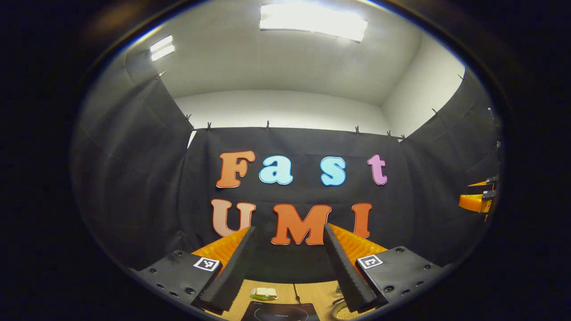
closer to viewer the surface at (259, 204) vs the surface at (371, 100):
surface at (259, 204)
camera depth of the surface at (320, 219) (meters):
0.706
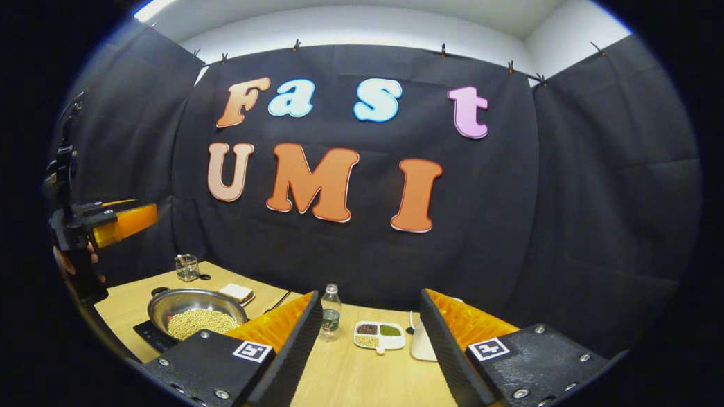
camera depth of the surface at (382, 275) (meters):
0.680
